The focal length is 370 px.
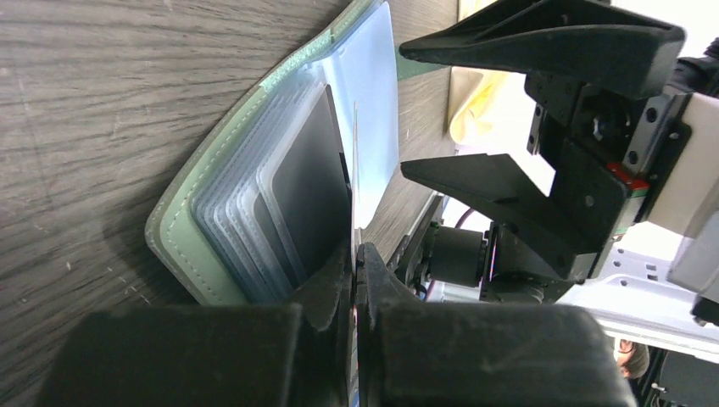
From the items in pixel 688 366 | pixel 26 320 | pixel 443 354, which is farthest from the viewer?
pixel 688 366

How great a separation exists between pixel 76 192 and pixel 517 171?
0.751 feet

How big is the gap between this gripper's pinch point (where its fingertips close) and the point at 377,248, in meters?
0.117

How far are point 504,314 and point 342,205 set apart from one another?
106 millimetres

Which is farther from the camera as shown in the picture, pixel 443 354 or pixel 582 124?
pixel 582 124

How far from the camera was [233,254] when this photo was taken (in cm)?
9.2

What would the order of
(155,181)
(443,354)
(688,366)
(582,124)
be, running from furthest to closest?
(688,366) → (582,124) → (155,181) → (443,354)

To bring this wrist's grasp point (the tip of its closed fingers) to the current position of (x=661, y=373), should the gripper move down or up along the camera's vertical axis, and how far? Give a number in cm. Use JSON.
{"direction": "down", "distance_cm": 34.9}

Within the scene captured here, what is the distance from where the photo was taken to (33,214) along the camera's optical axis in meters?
0.061

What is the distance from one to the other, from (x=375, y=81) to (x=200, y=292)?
117 millimetres

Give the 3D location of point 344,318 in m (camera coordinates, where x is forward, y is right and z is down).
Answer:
(0.080, -0.003, 0.024)

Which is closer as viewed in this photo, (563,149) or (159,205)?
(159,205)

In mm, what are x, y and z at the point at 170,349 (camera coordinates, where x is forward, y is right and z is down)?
(31, -16, 12)

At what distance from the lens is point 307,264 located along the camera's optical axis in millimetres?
115

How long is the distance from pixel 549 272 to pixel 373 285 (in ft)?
0.977

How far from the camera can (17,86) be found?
0.056m

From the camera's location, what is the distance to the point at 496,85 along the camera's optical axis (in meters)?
0.456

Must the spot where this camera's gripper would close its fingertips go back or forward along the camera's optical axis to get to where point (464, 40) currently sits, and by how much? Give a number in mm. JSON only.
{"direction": "forward", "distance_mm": 35}

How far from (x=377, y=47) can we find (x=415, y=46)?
0.040 metres

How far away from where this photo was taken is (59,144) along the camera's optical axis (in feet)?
0.207

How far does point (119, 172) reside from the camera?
0.074 meters

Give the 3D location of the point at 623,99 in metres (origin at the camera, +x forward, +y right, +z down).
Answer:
(0.168, 0.123, -0.049)

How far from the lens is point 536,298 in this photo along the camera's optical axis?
1.110 feet

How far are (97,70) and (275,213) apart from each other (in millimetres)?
48

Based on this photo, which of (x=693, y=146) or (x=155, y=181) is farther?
(x=693, y=146)

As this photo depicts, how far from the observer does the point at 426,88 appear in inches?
13.54

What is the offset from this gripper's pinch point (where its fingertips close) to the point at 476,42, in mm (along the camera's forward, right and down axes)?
(30, 61, -98)
